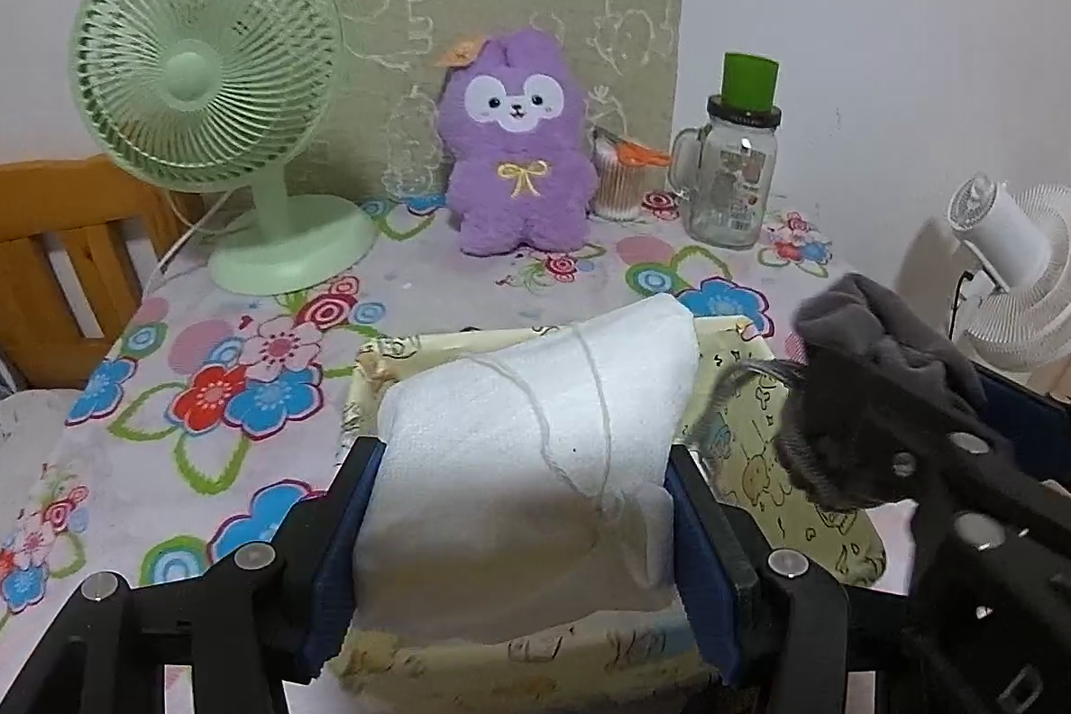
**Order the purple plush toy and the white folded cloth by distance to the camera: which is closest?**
The white folded cloth

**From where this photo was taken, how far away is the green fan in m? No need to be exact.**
0.32 m

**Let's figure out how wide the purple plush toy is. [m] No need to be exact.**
0.13 m

